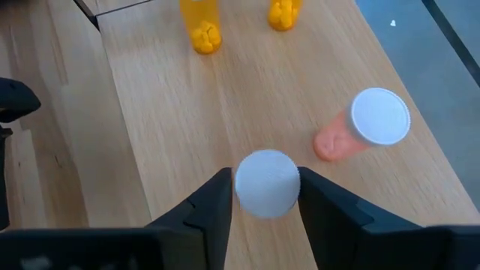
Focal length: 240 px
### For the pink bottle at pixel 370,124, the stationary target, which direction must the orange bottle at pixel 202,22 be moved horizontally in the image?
right

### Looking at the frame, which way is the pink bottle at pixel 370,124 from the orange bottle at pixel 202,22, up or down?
down

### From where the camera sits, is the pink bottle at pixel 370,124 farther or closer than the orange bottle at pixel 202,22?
closer

